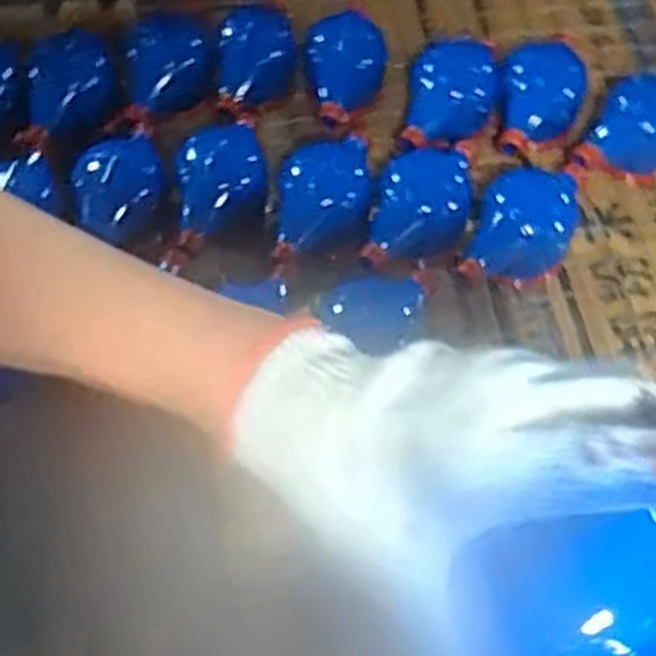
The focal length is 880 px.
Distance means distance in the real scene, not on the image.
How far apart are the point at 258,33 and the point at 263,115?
7.9 centimetres

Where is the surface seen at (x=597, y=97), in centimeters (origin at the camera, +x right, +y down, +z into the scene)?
(27.4, -23.5, 88.4)

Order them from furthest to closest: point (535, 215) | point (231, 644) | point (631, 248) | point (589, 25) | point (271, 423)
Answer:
1. point (589, 25)
2. point (631, 248)
3. point (535, 215)
4. point (231, 644)
5. point (271, 423)

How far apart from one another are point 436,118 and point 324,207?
16.7 cm

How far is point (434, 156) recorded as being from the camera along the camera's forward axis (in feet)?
2.509

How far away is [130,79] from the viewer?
857 mm

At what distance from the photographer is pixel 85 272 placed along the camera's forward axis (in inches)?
12.82

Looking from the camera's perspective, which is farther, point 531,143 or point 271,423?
point 531,143

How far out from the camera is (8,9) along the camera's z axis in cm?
96.9

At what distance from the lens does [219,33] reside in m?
0.841

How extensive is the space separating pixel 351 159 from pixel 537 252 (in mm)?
184

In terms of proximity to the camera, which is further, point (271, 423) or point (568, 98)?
point (568, 98)

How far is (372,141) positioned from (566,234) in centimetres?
24.2

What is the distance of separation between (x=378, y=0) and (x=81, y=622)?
0.821m

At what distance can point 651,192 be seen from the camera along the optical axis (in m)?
0.822

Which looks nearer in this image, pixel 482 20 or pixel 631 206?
pixel 631 206

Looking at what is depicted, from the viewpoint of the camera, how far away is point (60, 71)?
2.764 ft

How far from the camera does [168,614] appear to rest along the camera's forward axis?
330 mm

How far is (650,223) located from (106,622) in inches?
25.72

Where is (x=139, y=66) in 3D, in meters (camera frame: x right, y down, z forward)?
(-0.184, -0.255, 0.858)

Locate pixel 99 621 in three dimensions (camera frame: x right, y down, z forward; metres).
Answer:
(-0.083, 0.107, 0.322)

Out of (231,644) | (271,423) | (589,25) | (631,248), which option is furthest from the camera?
(589,25)

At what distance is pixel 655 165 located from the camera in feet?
2.674
